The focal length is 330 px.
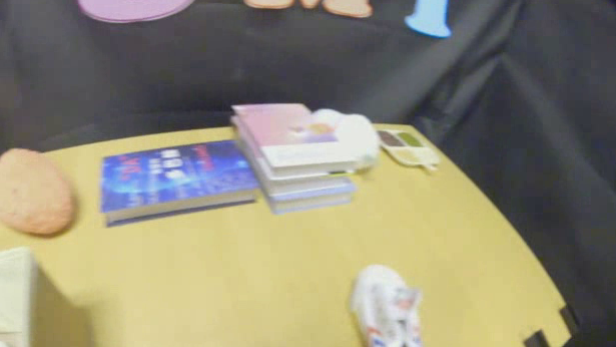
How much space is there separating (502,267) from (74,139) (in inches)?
42.00

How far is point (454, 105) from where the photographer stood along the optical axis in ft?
3.561

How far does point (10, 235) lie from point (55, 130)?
39.7 centimetres

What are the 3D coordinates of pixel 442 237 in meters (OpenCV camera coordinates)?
(0.270, 0.128, 0.606)

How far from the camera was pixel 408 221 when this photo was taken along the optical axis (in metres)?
0.624

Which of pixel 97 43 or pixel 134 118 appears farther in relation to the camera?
pixel 134 118

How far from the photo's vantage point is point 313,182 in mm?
574

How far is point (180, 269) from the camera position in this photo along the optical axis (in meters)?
0.424

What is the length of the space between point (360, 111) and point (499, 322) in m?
0.758

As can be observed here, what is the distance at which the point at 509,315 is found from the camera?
1.541 ft

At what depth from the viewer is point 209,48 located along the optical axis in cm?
72.5

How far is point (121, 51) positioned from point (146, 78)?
0.105 m

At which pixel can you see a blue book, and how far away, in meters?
[173,180], 0.529 meters

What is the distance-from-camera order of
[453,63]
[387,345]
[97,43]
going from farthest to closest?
[453,63] > [97,43] > [387,345]

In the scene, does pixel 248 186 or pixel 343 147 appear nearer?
pixel 248 186

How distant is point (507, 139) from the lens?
1065 millimetres

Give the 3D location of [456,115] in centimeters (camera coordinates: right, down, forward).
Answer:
(54.3, -26.8, 111.1)

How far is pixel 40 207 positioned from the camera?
14.91 inches
